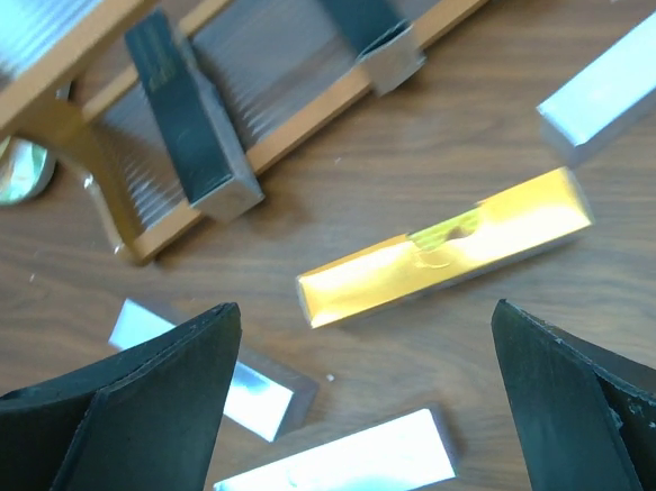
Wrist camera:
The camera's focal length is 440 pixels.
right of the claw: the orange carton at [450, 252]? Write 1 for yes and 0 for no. 1
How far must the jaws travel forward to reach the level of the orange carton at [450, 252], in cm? About 9.8 cm
